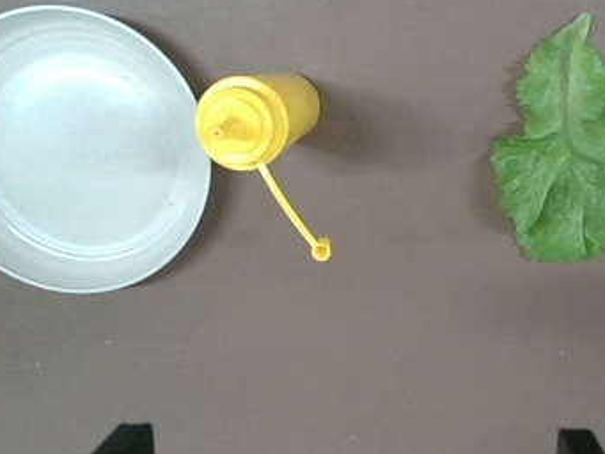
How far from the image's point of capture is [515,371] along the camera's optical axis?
507 millimetres

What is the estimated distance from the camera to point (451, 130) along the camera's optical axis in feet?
1.537

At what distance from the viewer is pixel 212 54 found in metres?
0.484

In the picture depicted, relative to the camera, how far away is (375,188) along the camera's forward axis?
1.603ft

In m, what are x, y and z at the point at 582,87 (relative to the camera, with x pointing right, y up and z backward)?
(0.184, 0.092, -0.427)

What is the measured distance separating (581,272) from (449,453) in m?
0.176

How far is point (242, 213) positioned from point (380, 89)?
0.135m

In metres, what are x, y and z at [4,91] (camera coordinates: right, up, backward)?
(-0.204, 0.095, -0.506)

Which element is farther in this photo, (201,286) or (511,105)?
(201,286)

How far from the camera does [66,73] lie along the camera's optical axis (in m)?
0.497

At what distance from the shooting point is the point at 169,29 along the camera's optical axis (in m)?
0.484

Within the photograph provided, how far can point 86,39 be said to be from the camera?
48.1 cm

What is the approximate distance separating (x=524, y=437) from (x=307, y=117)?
11.83 inches

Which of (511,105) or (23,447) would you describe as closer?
(511,105)

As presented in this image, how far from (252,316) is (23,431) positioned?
0.695 ft

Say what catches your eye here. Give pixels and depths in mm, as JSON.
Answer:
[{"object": "green lettuce leaf", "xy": [577, 148], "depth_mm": 439}, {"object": "yellow squeeze bottle", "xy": [256, 117], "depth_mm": 338}, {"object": "beige plate", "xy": [66, 148], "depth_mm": 511}]

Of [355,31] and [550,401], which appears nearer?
[355,31]

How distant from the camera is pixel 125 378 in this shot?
56.0cm
